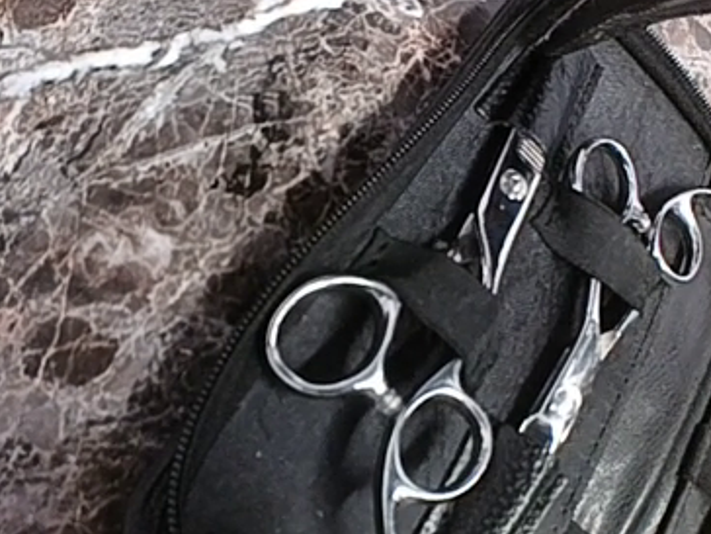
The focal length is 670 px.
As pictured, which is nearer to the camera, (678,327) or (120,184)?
(120,184)

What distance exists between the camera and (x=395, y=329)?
144 millimetres

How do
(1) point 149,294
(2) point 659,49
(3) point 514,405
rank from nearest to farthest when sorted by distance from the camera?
1. (1) point 149,294
2. (3) point 514,405
3. (2) point 659,49

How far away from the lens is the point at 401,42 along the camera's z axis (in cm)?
17.9

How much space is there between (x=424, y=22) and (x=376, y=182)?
61 millimetres

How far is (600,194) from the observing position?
182mm

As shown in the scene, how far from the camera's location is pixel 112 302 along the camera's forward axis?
0.441 feet

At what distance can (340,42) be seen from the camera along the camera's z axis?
0.17 m

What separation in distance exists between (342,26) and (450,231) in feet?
0.21

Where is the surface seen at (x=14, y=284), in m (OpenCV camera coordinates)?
(-0.071, 0.004, 0.127)

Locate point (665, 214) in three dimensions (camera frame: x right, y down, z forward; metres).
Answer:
(0.095, -0.016, 0.190)

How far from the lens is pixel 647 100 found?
205 mm

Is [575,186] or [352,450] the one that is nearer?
[352,450]

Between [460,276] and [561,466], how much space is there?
5.7cm

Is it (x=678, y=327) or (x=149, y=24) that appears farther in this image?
(x=678, y=327)

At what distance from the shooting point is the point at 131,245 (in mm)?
139

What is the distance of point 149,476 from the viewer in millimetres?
130

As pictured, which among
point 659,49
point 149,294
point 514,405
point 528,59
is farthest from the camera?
point 659,49

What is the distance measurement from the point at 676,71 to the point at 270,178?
148 millimetres

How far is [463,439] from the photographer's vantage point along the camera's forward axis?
15.0cm

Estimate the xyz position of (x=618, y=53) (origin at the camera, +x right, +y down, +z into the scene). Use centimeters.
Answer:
(8.7, -7.0, 20.3)

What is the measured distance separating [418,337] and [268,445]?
0.131ft

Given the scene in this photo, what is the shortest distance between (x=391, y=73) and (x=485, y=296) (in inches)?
2.62
